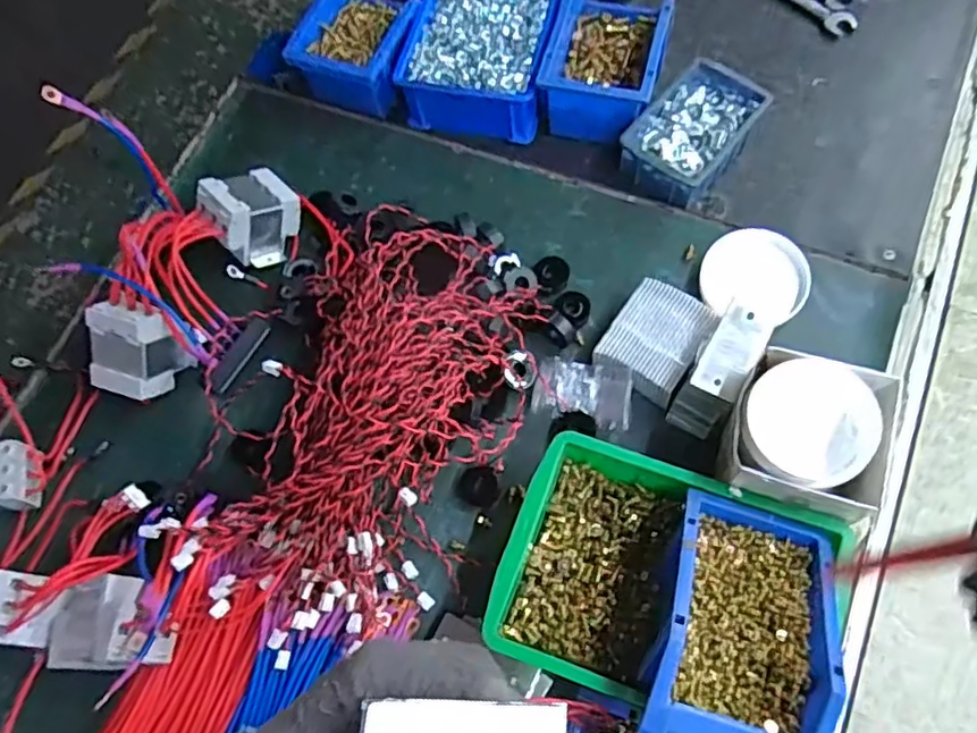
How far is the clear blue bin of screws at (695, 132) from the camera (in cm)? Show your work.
Edges: (739, 74), (642, 192)
Physical size ≈ 15.9 cm
Size in pixels = sqrt((739 - 642)^2 + (192 - 74)^2) = 153 px
Focal length ≈ 690 px
Distance from the camera = focal length * physical size / size in pixels = 690 * 15.9 / 153 = 71.7 cm
